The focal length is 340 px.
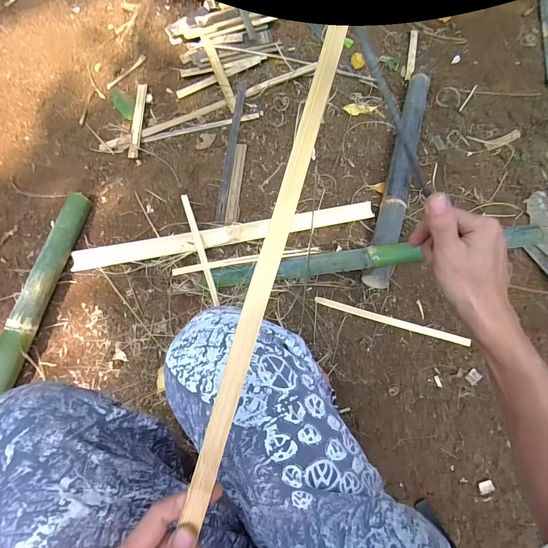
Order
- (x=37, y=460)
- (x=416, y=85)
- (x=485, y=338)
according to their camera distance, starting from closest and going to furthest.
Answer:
(x=37, y=460) < (x=485, y=338) < (x=416, y=85)

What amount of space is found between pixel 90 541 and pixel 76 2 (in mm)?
1592

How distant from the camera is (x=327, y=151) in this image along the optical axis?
3.195ft

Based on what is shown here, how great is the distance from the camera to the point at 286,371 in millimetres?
341

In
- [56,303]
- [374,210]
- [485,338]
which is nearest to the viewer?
[485,338]

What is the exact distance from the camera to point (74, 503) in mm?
269

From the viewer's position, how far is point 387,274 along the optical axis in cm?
77.5

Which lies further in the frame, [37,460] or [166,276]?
[166,276]

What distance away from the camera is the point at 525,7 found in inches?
53.12

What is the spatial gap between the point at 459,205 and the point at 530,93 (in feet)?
1.904

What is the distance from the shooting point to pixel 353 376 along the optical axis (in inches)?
29.45

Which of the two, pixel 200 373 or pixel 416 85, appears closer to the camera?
pixel 200 373

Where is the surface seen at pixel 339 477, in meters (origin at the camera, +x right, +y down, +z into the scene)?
(0.063, 0.197, 0.331)

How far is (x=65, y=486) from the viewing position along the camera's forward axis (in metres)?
0.268

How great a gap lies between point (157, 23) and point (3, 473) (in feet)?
3.833

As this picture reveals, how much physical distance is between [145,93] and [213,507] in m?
1.027

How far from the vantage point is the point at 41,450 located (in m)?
0.263

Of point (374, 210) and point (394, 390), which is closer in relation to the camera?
point (394, 390)

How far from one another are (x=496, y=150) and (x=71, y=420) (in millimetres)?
1219

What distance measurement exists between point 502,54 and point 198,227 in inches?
49.98

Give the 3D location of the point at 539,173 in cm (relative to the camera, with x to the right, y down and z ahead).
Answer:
(77.8, -29.4, 100.4)

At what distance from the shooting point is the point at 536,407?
0.974ft

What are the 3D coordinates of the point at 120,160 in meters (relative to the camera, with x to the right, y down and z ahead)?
(-0.412, -0.304, 0.919)
